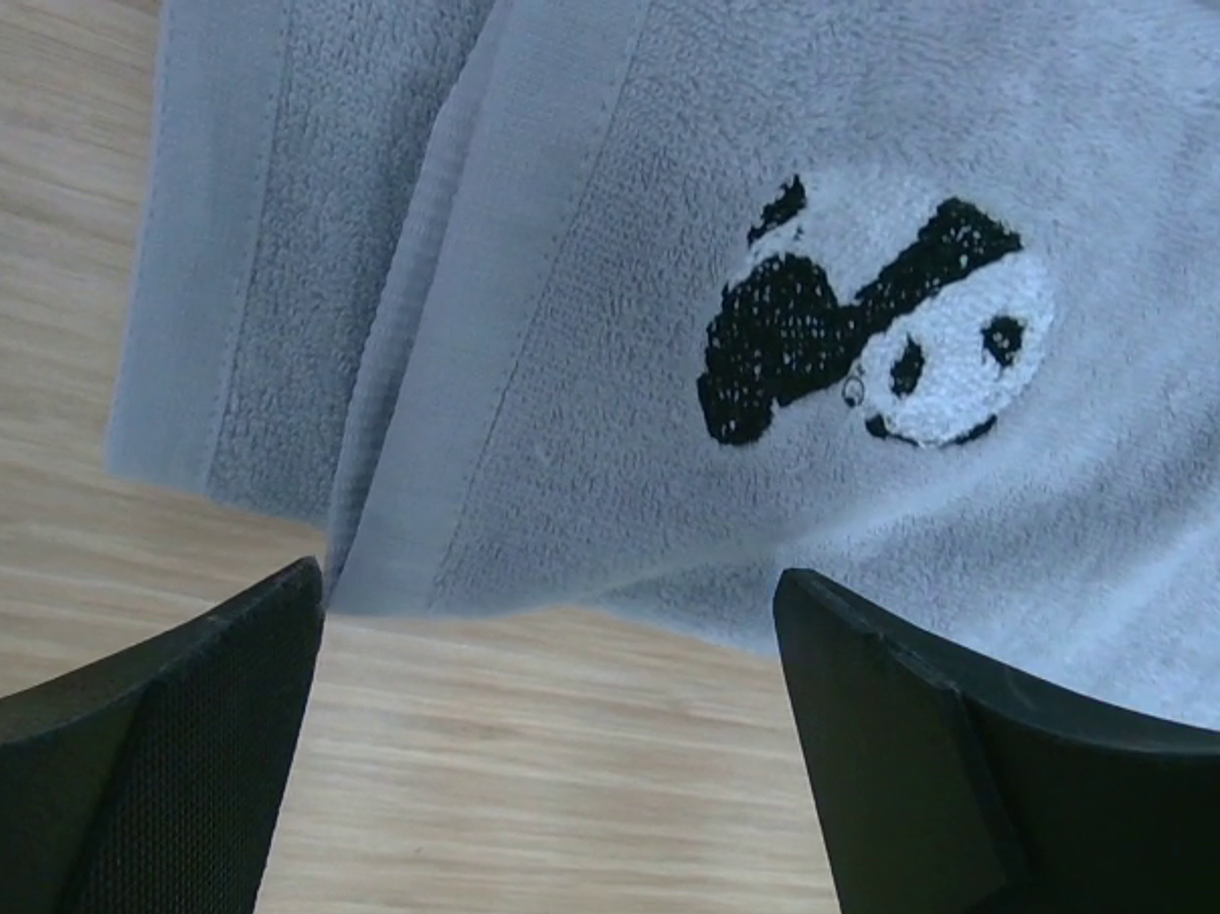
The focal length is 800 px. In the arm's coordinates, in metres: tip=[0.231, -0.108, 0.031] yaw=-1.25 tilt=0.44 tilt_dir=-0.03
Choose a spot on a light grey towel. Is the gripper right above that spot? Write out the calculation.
Light grey towel: pixel (296, 106)
Going straight down, the gripper lands at: (556, 586)
Offset right in the image ≈ -0.037 m
Offset up in the image ≈ 0.081 m
Image right, in the arm's axes = (cos(yaw), sin(yaw)) = (cos(-1.25), sin(-1.25)) = (0.315, -0.949)
Image up, in the arm's axes = (-sin(yaw), cos(yaw)) = (0.949, 0.315)
Move = offset right × image right + offset up × image up = -0.037 × (0.315, -0.949) + 0.081 × (0.949, 0.315) = (0.065, 0.061) m
New position = tip + move = (0.231, -0.108) + (0.065, 0.061) = (0.296, -0.047) m
Length of the move = √(0.065² + 0.061²) = 0.089 m
Lined up (within 0.02 m)? 0.089 ≥ 0.02, so no
